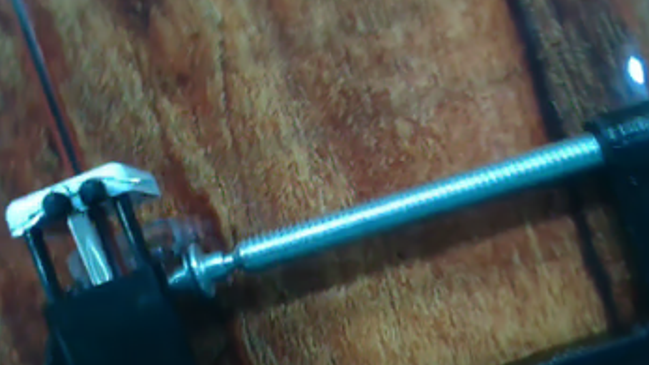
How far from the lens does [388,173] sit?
1.220 ft

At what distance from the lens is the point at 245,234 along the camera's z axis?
37.5 cm

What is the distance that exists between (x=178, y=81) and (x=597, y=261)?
7.86 inches

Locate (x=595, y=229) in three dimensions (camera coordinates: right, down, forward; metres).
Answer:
(0.118, 0.020, 0.366)

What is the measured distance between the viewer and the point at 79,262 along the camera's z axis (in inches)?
13.67

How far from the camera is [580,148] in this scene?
1.141 feet

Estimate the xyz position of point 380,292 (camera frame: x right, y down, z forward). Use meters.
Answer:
(0.025, 0.049, 0.371)

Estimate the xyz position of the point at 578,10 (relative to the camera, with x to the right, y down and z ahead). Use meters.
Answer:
(0.110, -0.075, 0.367)

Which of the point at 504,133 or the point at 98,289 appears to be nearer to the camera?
the point at 98,289

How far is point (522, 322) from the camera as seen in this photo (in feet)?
1.208

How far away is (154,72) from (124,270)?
3.99 inches

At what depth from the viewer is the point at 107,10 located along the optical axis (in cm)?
37.6

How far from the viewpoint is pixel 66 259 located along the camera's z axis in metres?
0.359

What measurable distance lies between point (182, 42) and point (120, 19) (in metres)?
0.029

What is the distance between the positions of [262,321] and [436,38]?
0.146 metres

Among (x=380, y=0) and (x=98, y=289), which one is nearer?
(x=98, y=289)

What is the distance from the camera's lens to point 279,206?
37.4 cm

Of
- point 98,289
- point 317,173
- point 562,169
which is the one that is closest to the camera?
point 98,289

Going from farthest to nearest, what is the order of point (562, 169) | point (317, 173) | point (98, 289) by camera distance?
point (317, 173)
point (562, 169)
point (98, 289)

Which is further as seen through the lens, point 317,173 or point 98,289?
point 317,173

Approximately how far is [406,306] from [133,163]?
0.448ft

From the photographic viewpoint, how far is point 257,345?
373 mm

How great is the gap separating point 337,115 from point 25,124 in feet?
0.456
